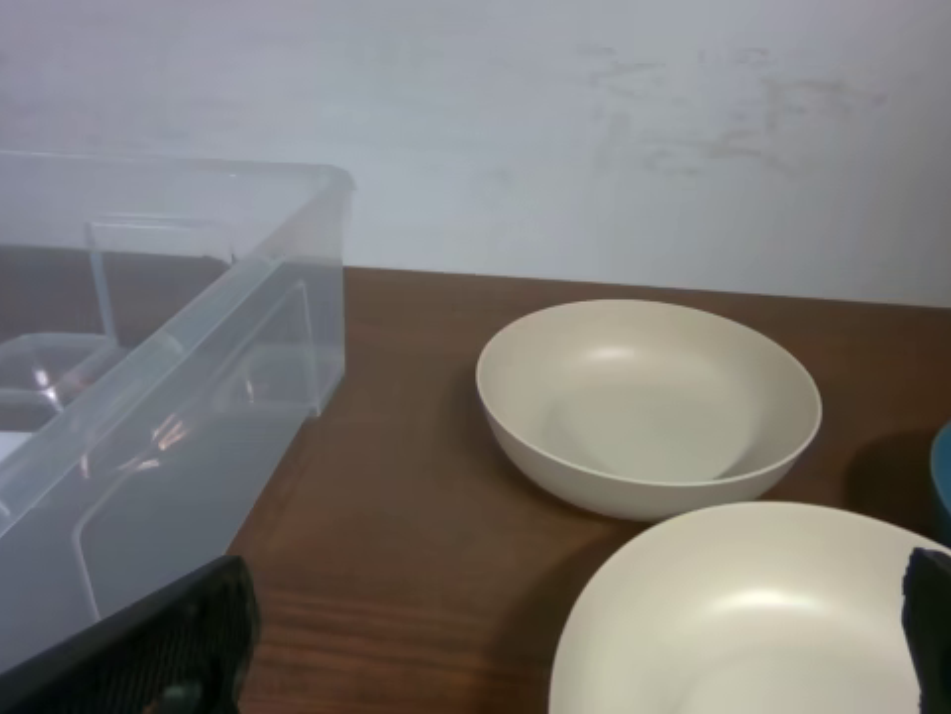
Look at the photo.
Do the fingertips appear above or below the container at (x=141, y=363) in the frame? below
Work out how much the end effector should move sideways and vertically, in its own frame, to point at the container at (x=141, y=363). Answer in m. 0.149 to the left, 0.024 down
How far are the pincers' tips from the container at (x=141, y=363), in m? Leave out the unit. 0.198
